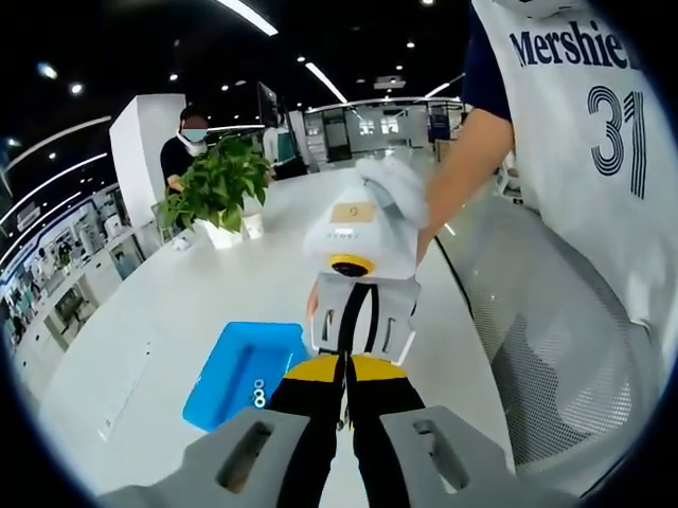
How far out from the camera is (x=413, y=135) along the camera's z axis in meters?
4.913

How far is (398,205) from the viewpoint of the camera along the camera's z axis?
4.87 inches

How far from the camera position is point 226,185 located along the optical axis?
0.521 m

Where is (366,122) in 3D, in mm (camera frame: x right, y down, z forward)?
(569, -3349, 4865)

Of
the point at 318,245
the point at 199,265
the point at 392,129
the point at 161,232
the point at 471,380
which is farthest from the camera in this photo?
the point at 392,129

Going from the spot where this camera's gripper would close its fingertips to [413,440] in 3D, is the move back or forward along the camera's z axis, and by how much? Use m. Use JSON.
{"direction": "back", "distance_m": 0.073}

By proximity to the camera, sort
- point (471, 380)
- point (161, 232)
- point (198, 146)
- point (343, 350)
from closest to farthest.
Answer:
point (343, 350) < point (471, 380) < point (198, 146) < point (161, 232)

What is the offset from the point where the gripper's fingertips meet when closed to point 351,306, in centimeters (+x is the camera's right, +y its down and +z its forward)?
(0.3, -1.9, 5.7)

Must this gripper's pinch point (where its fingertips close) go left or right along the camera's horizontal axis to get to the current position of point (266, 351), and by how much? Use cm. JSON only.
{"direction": "left", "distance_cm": 11.7}

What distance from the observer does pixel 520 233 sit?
25.3cm

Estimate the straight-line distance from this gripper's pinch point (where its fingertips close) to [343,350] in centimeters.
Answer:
5.1

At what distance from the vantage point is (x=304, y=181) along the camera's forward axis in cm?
147.7

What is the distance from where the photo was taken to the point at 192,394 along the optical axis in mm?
181

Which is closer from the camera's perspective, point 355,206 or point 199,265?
point 355,206

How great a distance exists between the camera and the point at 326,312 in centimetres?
17.8

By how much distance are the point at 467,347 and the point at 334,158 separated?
5711 millimetres

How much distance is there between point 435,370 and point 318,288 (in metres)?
0.182

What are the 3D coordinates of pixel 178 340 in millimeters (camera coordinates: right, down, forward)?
(-318, 162, 326)

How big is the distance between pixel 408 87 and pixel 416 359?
6.069 meters

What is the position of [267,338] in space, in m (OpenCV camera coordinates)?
(-0.105, 0.114, 0.285)

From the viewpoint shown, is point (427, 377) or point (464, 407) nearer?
point (464, 407)

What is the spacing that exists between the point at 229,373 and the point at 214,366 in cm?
3.0

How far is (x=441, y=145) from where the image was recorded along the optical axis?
451.8 cm

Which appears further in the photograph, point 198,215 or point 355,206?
point 198,215

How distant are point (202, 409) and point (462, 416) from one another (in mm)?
299

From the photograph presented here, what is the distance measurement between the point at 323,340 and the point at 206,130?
1.599 meters

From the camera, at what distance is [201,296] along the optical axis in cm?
44.6
